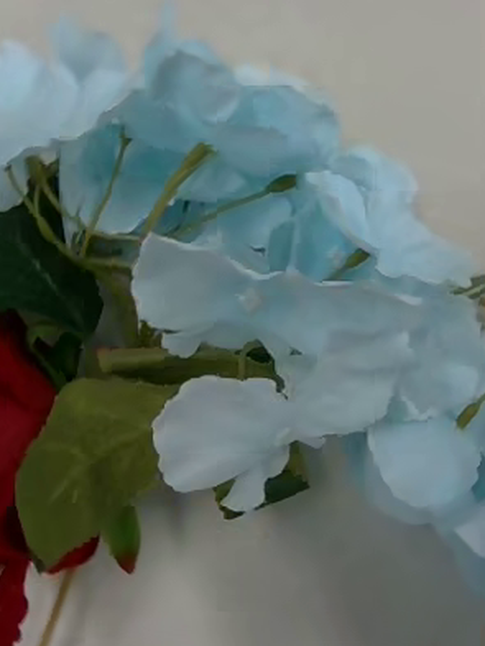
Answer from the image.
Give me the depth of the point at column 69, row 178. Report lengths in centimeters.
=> 17cm
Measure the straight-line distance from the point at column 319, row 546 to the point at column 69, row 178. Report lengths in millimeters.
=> 149mm
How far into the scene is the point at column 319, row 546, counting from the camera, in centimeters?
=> 23cm
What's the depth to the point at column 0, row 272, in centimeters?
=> 17cm
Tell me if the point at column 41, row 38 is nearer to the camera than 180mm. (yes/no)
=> no
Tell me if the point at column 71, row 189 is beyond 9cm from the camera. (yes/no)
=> yes
